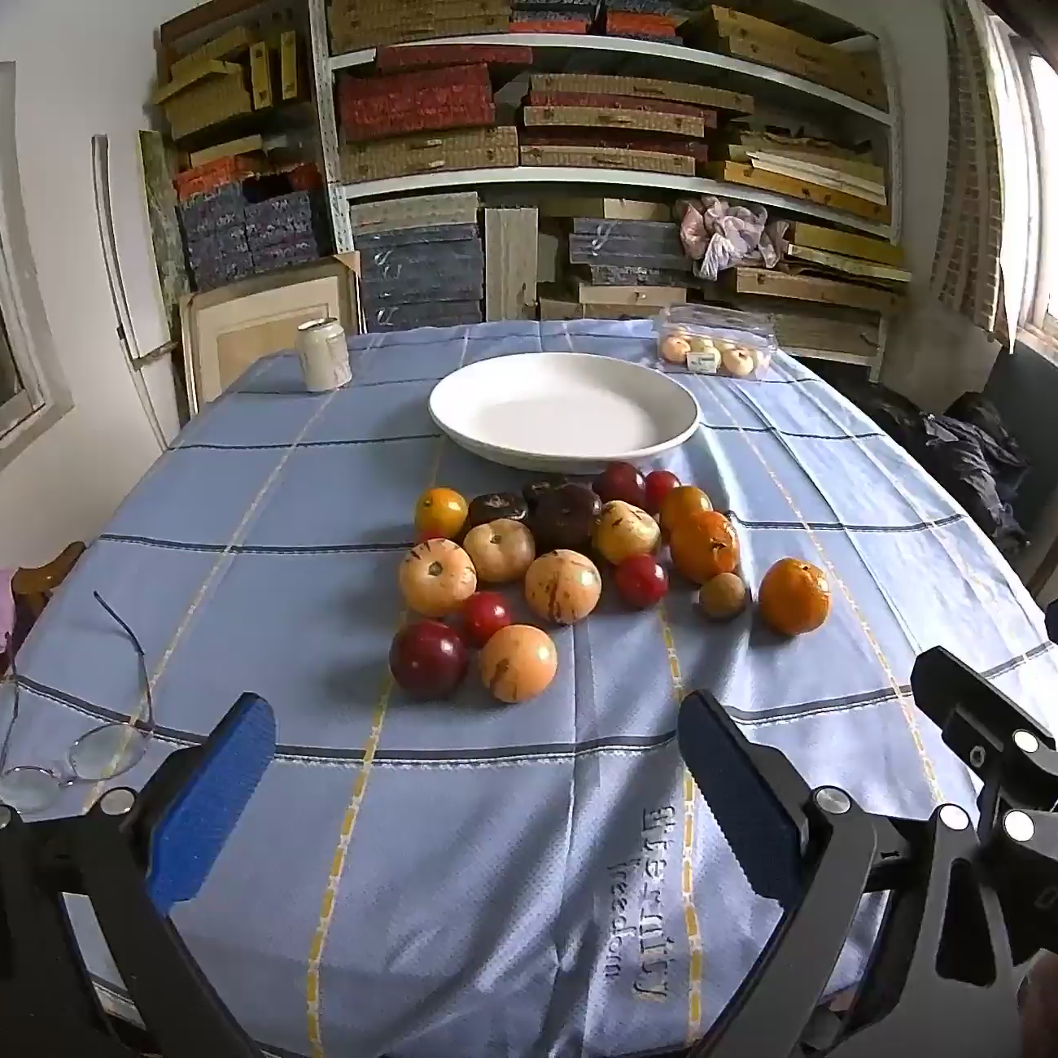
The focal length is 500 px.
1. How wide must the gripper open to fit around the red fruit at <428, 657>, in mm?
~39 millimeters
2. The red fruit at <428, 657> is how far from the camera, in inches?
~9.6 inches
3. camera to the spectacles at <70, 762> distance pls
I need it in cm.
~21.3 centimeters
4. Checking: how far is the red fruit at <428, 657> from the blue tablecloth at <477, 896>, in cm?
~11.8 centimeters
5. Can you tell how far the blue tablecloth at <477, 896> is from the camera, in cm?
~17.3 centimeters
